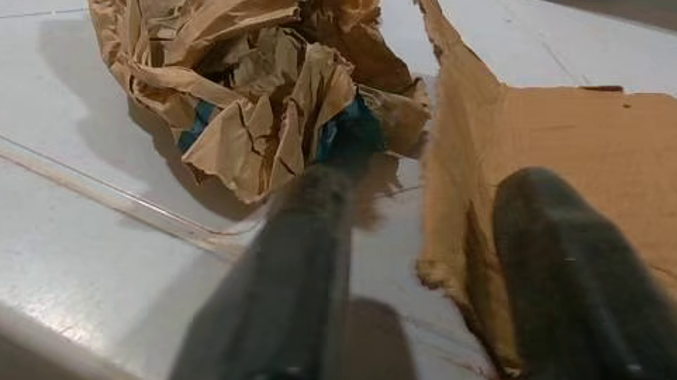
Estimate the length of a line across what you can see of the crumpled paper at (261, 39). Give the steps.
True size ≈ 6.8 cm
Edge pixels: (116, 82), (380, 5)
Size in pixels = √((380 - 116)² + (82 - 5)²) = 275 px
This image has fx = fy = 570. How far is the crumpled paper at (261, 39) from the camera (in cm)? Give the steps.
Depth = focal length · true size / size in pixels = 570 · 6.8 / 275 = 14.1 cm
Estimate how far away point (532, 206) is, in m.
0.094
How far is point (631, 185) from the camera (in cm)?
14.2
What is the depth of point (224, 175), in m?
0.109
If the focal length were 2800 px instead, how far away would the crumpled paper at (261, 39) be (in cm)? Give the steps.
Depth = focal length · true size / size in pixels = 2800 · 6.8 / 275 = 69.2 cm
